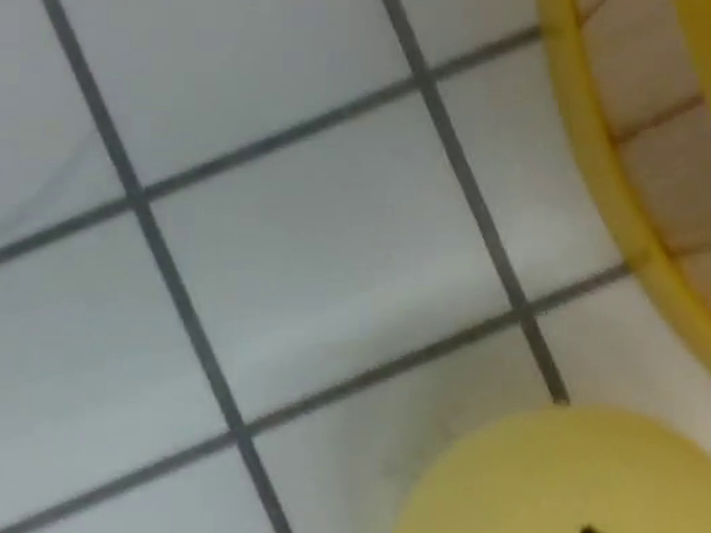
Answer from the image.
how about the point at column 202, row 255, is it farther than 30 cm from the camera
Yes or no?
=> No.
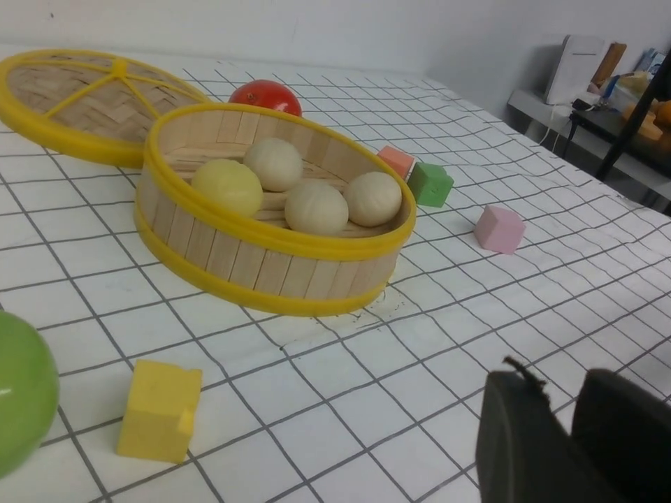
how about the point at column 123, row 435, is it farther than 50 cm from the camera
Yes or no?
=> No.
